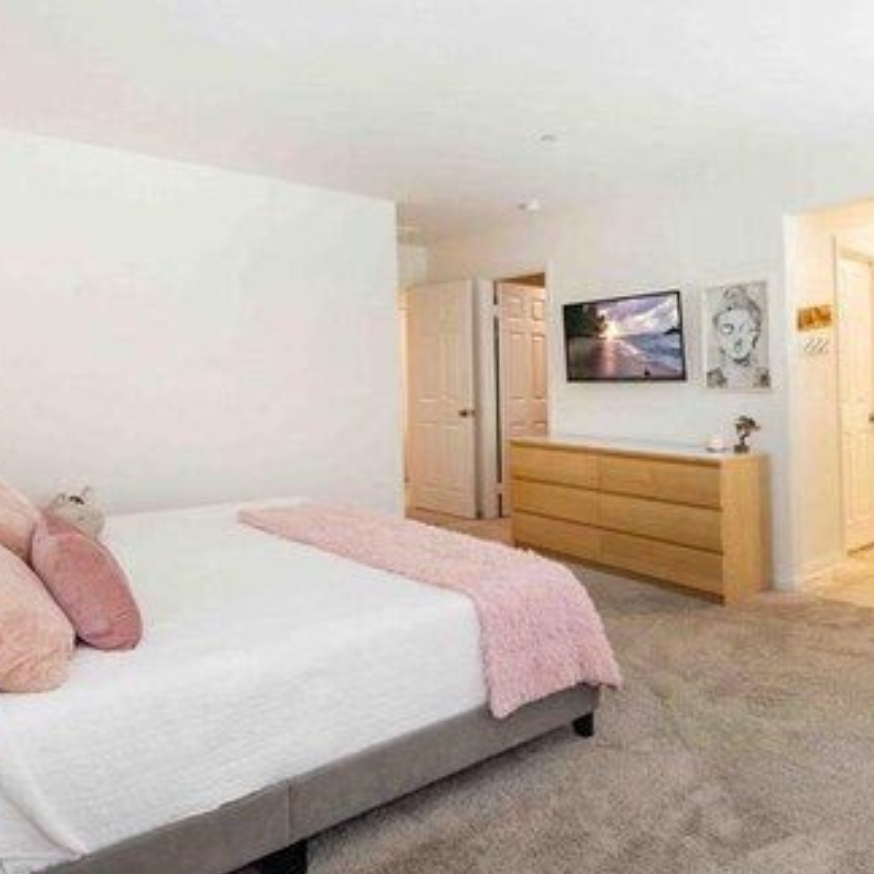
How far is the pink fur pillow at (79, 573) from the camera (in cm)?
180.9
